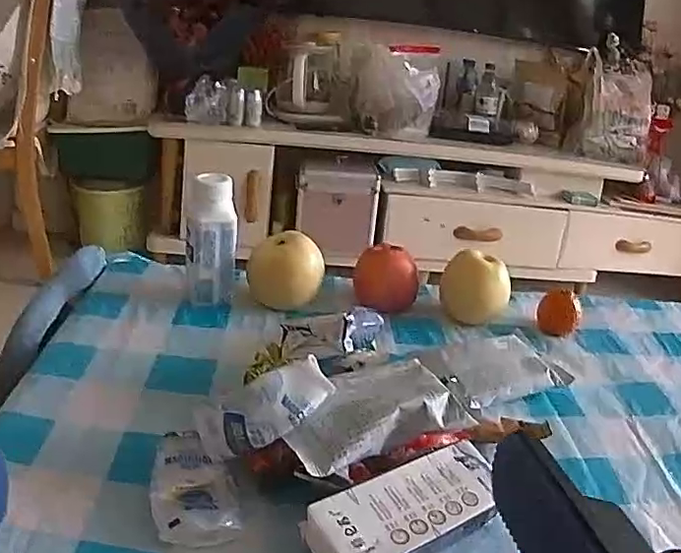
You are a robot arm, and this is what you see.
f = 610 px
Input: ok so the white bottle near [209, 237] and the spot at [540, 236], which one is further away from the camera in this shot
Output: The spot at [540, 236].
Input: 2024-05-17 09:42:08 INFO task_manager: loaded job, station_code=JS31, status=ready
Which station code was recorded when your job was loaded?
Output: JS31
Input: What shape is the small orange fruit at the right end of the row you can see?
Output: Roughly round
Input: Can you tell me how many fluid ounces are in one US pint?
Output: There are 16 US fluid ounces in one US pint.
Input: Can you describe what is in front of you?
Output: I see a covered table with a white bottle and a row of fruit towards the far side, and a pile of wrappers and packets with a box nearer to me. Behind the table is a long pale cabinet with drawers, with bags, bottles and other household items on top.
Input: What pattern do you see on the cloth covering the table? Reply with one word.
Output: Checkered
